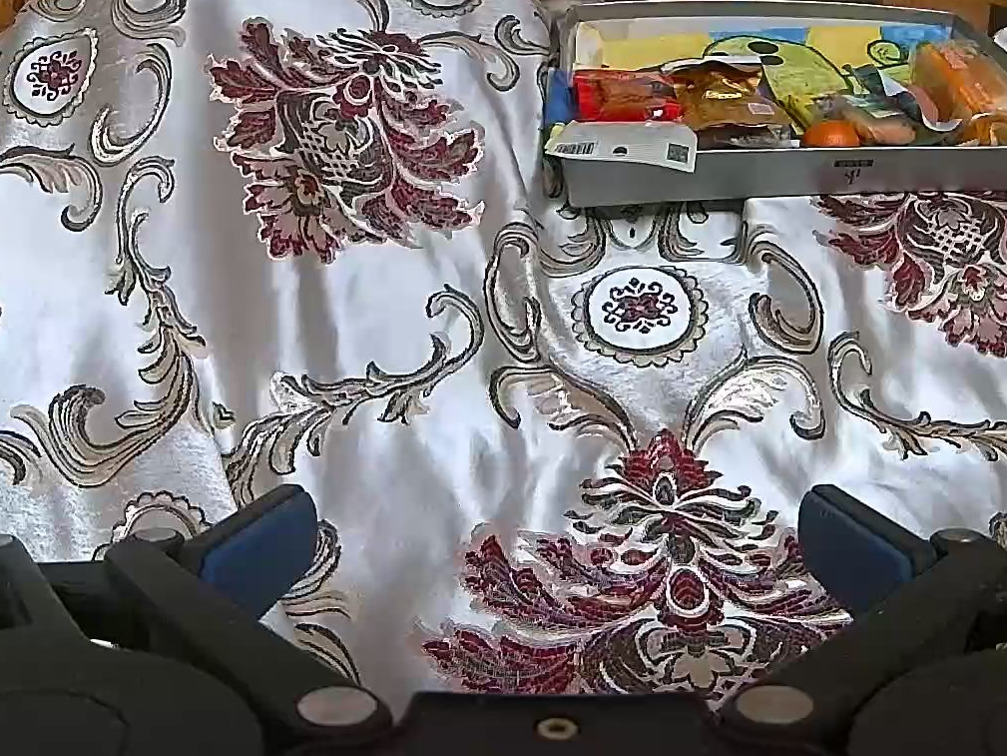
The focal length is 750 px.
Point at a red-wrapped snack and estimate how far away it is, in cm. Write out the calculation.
Position in the image: (607, 94)
Opposite edges: (576, 95), (676, 95)
Size in the image = 676 - 576 = 100 px
Physical size ≈ 6.2 cm
Depth = focal length * physical size / size in the image = 750 * 6.2 / 100 = 46.5 cm
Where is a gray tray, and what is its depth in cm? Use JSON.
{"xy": [735, 171], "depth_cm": 41.6}
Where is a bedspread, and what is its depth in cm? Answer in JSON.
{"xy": [236, 225], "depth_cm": 32.7}
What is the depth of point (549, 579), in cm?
24.5
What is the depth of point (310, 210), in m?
0.346
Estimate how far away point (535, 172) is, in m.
0.437
